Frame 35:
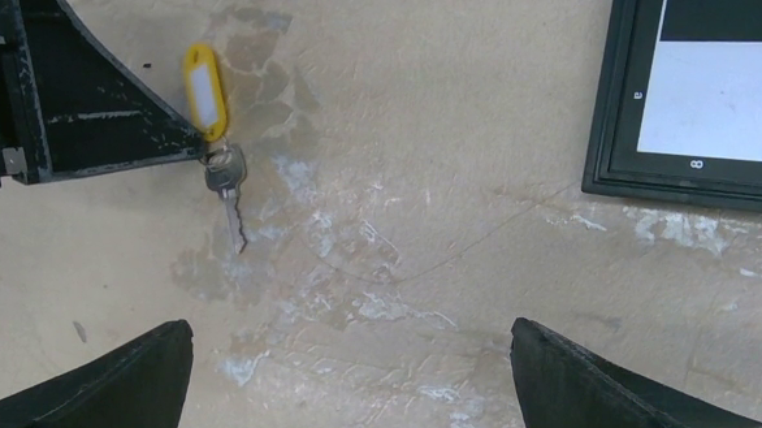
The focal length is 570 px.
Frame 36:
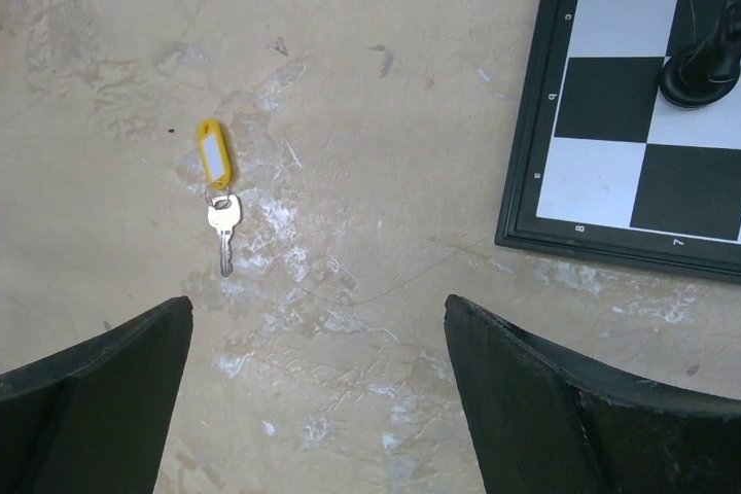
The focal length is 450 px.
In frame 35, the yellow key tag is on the left.
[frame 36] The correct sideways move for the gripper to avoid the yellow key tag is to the right.
